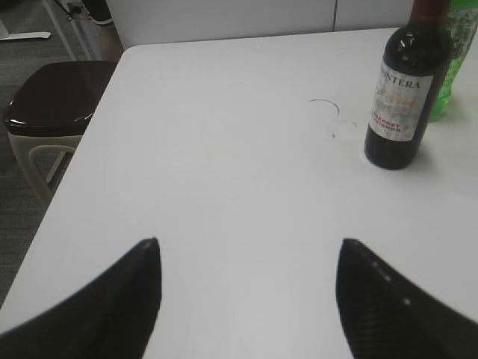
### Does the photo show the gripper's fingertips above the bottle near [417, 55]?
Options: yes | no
no

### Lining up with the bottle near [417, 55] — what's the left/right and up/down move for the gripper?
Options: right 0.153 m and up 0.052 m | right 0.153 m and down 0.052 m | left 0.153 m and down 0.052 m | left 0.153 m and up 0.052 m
right 0.153 m and up 0.052 m

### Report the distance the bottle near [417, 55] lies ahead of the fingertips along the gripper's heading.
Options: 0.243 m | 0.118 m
0.243 m

